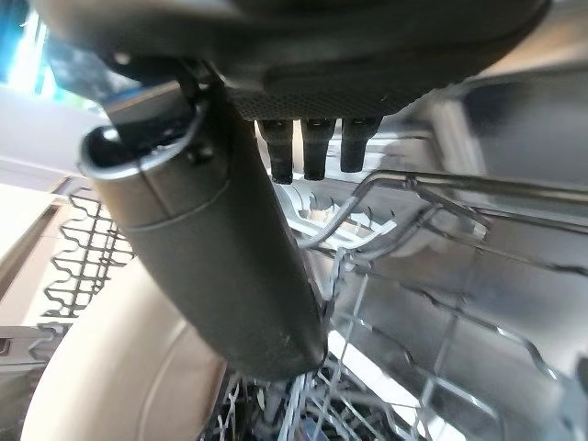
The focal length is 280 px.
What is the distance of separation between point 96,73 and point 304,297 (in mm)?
73

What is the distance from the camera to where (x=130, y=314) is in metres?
0.129

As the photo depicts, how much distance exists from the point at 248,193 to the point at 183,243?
0.057ft

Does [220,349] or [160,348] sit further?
[160,348]

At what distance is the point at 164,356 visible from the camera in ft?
0.470

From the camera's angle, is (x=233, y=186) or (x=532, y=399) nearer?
(x=233, y=186)

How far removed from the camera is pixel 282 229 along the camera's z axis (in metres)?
0.075

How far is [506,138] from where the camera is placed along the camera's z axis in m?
0.156

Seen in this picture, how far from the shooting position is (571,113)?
0.436ft

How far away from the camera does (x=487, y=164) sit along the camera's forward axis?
0.168 meters

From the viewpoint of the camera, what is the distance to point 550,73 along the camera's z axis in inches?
5.14

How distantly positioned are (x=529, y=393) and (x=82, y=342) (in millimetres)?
249

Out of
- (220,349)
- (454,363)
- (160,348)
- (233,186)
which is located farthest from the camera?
(454,363)

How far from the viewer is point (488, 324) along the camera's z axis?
18.4 cm

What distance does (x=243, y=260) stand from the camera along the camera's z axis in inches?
2.52

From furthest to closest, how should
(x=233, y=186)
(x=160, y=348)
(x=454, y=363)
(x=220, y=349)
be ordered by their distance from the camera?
1. (x=454, y=363)
2. (x=160, y=348)
3. (x=220, y=349)
4. (x=233, y=186)

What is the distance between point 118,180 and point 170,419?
0.167 meters

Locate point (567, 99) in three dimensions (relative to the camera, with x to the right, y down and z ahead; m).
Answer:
(0.132, -0.063, 0.132)

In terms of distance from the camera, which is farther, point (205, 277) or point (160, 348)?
point (160, 348)

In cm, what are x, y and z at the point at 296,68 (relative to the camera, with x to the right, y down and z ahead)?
(0.0, -2.9, 5.0)

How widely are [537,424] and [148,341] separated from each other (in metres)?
0.231

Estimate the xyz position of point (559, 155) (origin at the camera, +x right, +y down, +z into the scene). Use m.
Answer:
(0.138, -0.039, 0.144)

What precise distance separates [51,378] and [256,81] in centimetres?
15.3
